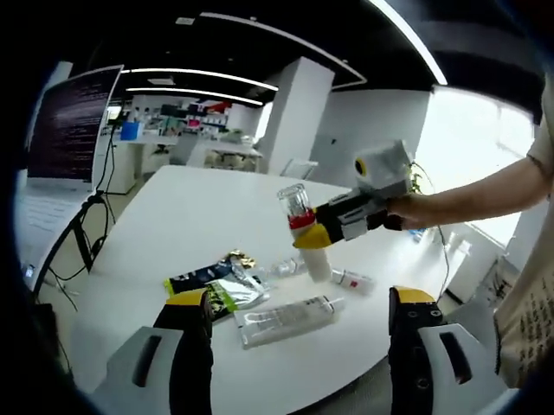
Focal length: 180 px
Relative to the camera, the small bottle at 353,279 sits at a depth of 15 inches.
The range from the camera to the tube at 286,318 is 10 inches.
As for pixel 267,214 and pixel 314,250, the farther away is pixel 267,214.
